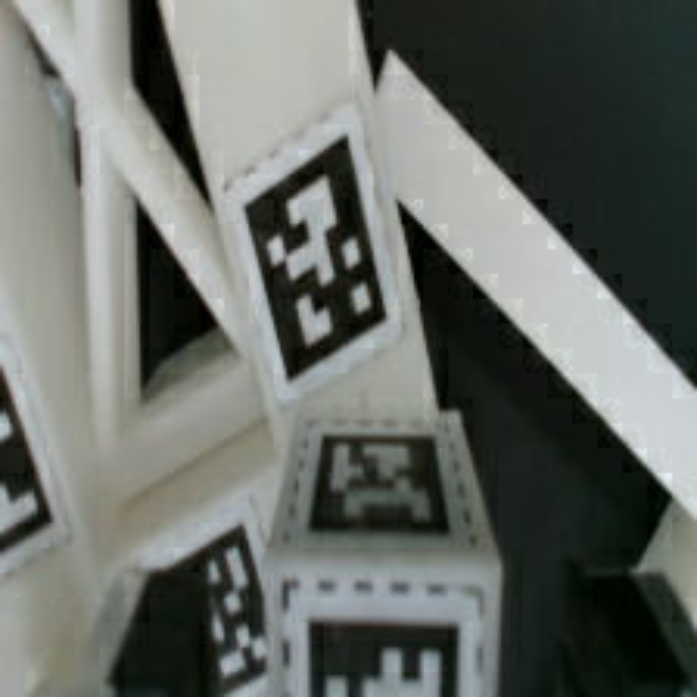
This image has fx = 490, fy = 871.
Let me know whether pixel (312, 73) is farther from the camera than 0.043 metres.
yes

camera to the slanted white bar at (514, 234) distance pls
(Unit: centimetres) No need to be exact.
15 centimetres

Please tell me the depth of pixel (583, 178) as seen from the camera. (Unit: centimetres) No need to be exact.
18 centimetres

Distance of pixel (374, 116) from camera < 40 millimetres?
no

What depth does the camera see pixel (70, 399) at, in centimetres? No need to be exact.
10 centimetres

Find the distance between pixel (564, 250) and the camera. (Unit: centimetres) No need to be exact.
15 centimetres

